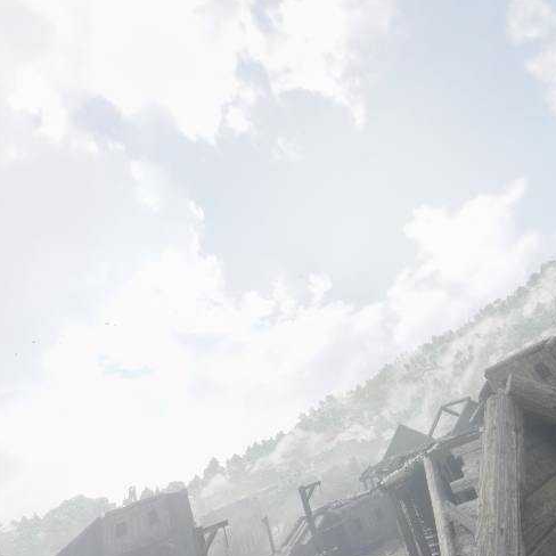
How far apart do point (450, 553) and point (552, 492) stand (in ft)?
27.9

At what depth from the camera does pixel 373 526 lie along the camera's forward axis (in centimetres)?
3181

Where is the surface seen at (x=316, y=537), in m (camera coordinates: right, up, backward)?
(2.41, -15.30, -21.61)

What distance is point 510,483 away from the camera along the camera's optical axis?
3.58 metres

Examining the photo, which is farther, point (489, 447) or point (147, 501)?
point (147, 501)

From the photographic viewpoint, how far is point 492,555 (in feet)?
10.2

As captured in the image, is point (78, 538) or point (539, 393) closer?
point (539, 393)

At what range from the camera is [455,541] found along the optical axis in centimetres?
1081

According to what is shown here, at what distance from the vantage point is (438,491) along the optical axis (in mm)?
12967

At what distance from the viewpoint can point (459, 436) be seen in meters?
18.5

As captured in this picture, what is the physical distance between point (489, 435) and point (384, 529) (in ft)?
115

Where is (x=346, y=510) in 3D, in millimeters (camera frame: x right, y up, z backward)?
(6276, -20505, -31946)

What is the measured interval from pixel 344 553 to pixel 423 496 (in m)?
18.5

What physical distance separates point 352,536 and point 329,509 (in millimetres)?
3071

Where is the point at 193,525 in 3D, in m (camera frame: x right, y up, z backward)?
(-7.36, -22.35, -33.92)

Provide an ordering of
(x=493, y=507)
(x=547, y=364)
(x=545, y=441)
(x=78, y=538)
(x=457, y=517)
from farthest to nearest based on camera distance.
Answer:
(x=78, y=538) → (x=547, y=364) → (x=457, y=517) → (x=545, y=441) → (x=493, y=507)

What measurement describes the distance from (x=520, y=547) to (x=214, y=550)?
76186 mm

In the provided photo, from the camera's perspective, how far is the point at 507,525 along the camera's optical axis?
325 cm

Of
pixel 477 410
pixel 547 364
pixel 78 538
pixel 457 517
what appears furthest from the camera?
pixel 78 538

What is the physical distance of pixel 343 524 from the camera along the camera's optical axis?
3077cm

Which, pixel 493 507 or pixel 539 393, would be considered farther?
pixel 539 393

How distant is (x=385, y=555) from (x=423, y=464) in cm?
1502

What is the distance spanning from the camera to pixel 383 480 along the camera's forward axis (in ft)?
55.2
